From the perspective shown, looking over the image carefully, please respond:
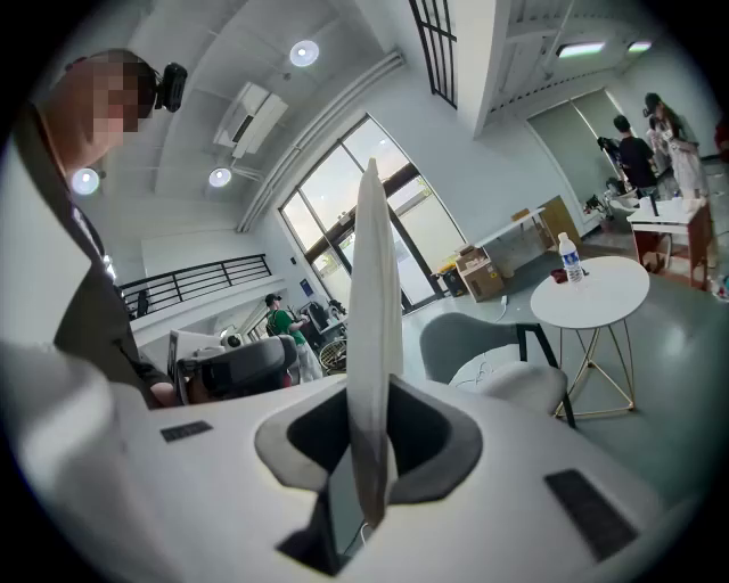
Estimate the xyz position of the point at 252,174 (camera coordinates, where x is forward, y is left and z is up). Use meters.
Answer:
(3.231, 2.858, 2.835)

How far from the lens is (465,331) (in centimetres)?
69.8

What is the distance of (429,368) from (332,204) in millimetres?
3977

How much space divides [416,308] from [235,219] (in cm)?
538.4

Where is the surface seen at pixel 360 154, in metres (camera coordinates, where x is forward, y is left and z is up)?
(3.188, 0.204, 3.005)

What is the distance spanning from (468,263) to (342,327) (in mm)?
2588

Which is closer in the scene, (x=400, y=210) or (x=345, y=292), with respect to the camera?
(x=400, y=210)

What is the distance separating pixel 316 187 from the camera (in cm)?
371.1

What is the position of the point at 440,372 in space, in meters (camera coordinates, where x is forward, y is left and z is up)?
(0.658, -0.297, -0.346)

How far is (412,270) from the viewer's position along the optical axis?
11.407 feet

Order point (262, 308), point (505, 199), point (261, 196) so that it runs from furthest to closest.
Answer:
1. point (262, 308)
2. point (261, 196)
3. point (505, 199)

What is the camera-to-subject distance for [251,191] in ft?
12.280

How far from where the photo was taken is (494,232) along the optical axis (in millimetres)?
2433

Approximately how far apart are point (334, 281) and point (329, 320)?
1.000 m

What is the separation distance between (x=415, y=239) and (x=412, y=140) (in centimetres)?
190.0

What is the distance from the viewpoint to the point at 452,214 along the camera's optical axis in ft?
8.666

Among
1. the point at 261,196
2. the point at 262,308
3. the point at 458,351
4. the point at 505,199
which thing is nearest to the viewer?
the point at 458,351

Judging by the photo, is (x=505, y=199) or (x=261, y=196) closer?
(x=505, y=199)

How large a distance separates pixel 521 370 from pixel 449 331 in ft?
1.122

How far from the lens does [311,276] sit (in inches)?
159.29

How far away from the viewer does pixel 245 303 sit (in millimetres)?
3525

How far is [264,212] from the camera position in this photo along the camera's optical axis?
13.169 ft

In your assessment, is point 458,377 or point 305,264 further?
point 305,264
